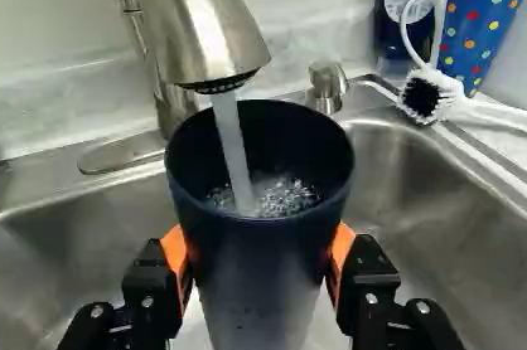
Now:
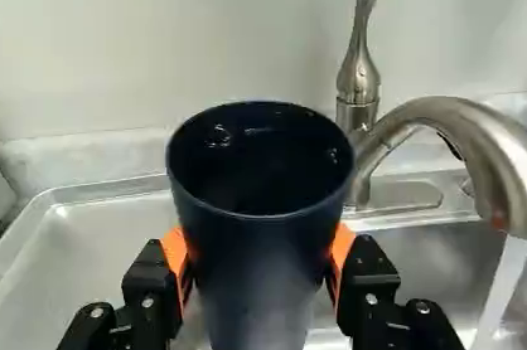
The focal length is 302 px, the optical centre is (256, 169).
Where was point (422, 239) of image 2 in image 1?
hidden
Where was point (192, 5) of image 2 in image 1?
out of view
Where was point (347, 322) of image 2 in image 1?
on the gripper
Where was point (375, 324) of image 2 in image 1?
on the gripper
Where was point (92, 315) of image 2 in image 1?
on the gripper
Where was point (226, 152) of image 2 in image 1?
moved
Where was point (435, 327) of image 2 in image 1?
on the gripper
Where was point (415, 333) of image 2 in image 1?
on the gripper
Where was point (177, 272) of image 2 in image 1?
on the gripper
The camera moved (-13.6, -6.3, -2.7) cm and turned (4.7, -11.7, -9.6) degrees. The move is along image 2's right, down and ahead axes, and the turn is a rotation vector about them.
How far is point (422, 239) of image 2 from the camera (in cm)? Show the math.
In image 1: hidden, so can't triangulate
Estimated depth: about 40.4 cm
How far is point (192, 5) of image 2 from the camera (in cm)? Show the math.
In image 1: out of view, so can't triangulate
Estimated depth: about 37.2 cm
